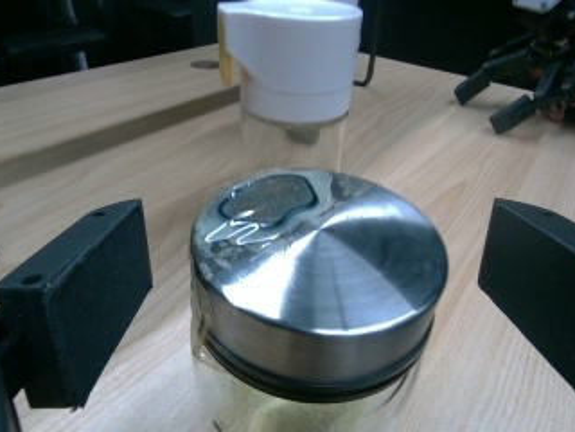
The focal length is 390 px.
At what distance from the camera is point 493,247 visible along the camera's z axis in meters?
0.099

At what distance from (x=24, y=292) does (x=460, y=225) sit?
31.7cm

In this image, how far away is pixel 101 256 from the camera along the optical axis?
77 mm

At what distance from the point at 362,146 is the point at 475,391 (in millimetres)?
284

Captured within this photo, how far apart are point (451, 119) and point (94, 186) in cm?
43.6

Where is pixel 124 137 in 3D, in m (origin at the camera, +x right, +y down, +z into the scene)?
(-0.176, -0.085, 0.420)

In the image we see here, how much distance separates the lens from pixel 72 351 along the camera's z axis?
6.8cm

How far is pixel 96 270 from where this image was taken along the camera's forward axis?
0.075m

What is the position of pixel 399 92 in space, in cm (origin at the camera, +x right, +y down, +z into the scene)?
(17.3, -18.9, 60.0)

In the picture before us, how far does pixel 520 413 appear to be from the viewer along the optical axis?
0.625 ft

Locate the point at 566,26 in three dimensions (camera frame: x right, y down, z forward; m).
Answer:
(0.326, -0.221, 0.454)

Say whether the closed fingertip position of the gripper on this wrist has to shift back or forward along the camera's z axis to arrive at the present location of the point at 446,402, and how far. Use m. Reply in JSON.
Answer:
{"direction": "forward", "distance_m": 0.079}

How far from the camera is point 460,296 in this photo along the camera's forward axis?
0.831 feet

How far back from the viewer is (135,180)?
0.351 metres

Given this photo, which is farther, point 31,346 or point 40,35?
point 40,35

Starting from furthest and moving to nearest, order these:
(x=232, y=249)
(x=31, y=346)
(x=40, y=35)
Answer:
(x=40, y=35), (x=232, y=249), (x=31, y=346)

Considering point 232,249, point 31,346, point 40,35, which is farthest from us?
point 40,35

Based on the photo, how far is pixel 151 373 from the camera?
0.197m

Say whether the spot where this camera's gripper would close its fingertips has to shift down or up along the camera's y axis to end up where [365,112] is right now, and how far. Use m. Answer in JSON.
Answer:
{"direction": "up", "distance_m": 0.146}

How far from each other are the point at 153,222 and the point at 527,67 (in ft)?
1.630

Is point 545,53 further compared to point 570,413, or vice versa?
point 545,53

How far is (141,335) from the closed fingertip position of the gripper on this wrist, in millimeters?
148

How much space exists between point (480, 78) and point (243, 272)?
54.9 centimetres

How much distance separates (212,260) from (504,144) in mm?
458

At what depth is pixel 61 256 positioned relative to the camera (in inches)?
2.77

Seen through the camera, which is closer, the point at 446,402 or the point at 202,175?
the point at 446,402

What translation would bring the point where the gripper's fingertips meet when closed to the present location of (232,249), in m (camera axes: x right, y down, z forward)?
(-0.023, 0.001, -0.008)
